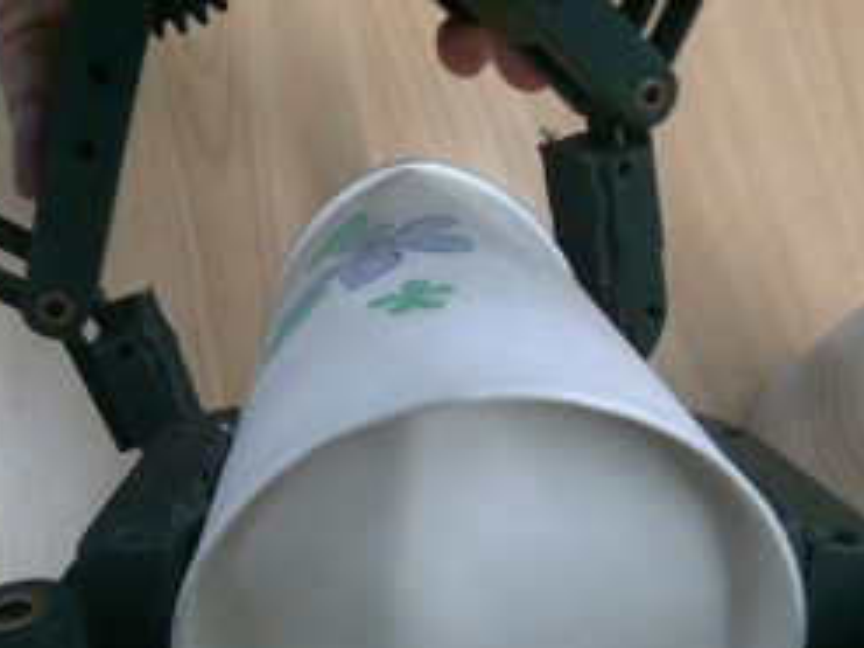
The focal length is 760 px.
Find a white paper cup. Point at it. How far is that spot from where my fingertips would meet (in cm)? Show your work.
Where the fingertips would meet: at (440, 463), depth ≈ 11.2 cm
White paper cup: at (491, 611), depth ≈ 7.2 cm
Ahead = object depth - fingertip depth = 7.2 - 11.2 = -4.0 cm
Right of the fingertips ≈ 0.2 cm
Down from the fingertips ≈ 1.2 cm
Total distance = √(ahead² + right² + down²) = √((-4.0)² + 0.2² + 1.2²) = 4.2 cm
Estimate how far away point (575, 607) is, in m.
0.07
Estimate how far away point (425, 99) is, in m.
0.26
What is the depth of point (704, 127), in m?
0.26
